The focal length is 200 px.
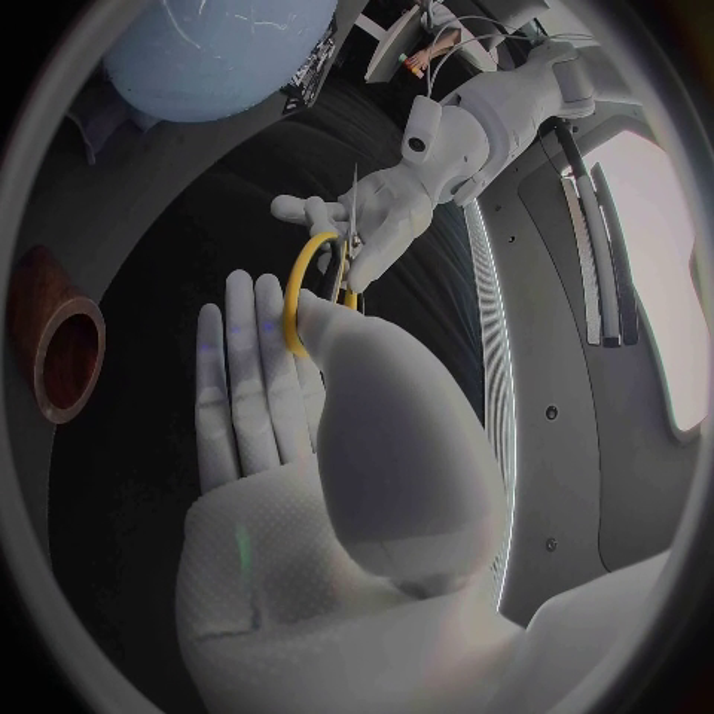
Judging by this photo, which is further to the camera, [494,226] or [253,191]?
[494,226]

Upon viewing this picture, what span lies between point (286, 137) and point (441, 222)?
143.0 cm

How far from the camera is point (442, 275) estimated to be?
1.315 meters

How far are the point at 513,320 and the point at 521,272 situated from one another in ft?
1.371

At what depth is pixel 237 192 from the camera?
61.1cm

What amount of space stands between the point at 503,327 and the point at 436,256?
0.716 meters

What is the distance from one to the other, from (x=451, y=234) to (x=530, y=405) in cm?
141.7

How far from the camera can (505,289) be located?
1446 mm

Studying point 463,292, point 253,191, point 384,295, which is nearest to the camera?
point 253,191

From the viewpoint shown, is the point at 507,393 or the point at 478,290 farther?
the point at 478,290

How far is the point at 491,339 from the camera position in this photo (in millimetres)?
1393

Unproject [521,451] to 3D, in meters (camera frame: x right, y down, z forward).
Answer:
(1.048, 0.472, 0.921)

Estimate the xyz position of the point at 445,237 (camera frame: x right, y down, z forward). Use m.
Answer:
(0.836, -0.852, 1.552)

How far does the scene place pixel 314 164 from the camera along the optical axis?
87.5 cm

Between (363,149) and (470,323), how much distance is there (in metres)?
1.355

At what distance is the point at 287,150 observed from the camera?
80.3 centimetres

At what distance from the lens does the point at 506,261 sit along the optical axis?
4.958ft

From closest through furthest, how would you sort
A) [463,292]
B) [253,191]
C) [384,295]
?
[253,191] < [384,295] < [463,292]

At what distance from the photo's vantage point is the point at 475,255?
6.206 feet

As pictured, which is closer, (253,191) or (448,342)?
(253,191)

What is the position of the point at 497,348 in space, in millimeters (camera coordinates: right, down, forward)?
(1138, -47, 1319)

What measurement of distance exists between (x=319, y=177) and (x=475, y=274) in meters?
1.726

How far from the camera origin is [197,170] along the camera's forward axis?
0.727 feet
